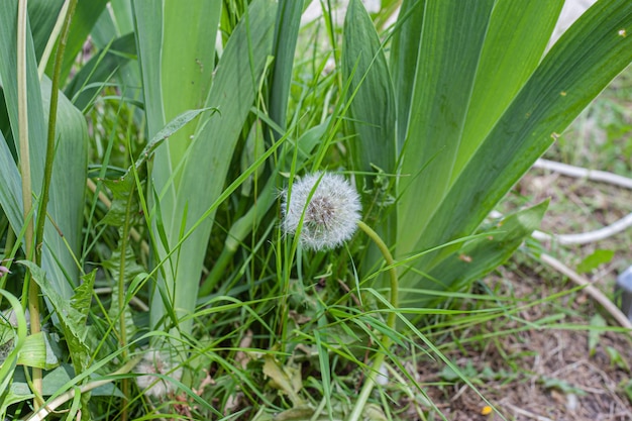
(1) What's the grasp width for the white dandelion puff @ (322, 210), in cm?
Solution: About 4.3 cm.
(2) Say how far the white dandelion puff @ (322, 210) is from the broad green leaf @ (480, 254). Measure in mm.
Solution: About 148 mm.
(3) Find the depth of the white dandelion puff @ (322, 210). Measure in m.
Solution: About 0.501 m.
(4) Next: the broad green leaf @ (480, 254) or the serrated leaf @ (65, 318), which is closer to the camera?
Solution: The serrated leaf.
